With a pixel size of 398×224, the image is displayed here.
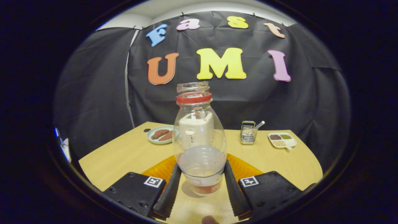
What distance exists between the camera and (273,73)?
0.512m

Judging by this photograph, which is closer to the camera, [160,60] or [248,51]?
[248,51]

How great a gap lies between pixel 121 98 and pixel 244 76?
3.729ft

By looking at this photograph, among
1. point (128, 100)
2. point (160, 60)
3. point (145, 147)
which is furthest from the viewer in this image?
point (128, 100)

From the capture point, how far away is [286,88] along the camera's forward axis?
19.97 inches

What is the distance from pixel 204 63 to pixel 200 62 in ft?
0.112

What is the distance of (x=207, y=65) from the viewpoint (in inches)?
25.05

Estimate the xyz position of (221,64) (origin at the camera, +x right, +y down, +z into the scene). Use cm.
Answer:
(13.3, -40.7, 60.9)

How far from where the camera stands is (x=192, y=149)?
0.302 feet

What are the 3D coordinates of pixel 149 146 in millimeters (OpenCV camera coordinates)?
(-283, 186, 473)

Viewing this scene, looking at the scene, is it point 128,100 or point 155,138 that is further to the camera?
point 128,100

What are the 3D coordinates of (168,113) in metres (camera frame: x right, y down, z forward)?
(-0.278, -0.024, 0.814)

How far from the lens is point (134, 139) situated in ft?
1.798

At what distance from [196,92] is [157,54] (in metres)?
0.996

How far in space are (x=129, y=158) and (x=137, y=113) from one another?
27.89 inches

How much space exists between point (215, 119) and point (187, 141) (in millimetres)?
36

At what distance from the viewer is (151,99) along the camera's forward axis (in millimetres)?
833

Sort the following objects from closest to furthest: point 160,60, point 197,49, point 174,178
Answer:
point 174,178
point 197,49
point 160,60

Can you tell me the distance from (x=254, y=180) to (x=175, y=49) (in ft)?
3.198

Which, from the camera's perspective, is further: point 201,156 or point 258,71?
point 258,71

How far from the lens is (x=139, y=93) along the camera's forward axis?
847 mm

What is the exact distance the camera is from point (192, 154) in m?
0.092

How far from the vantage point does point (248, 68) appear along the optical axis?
56.4cm
